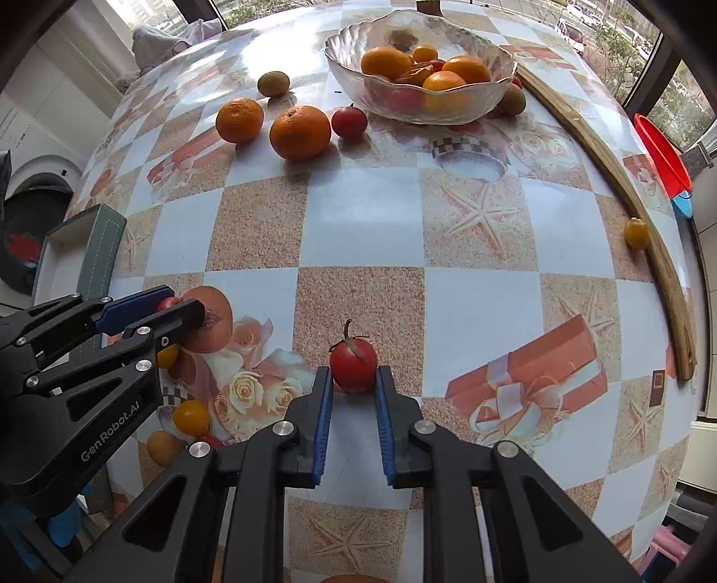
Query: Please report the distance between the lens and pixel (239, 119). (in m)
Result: 0.149
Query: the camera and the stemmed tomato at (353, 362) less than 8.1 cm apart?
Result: No
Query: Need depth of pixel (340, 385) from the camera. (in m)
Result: 0.119
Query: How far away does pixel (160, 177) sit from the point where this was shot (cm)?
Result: 18.8
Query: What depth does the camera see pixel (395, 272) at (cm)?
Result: 13.7
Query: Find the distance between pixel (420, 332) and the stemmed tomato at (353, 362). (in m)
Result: 0.038
